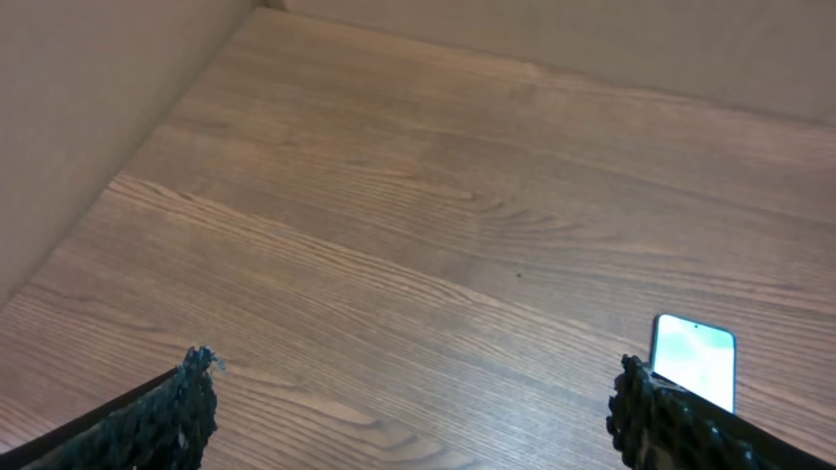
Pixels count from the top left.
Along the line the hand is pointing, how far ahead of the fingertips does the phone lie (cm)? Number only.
26.6
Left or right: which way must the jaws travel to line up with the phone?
right
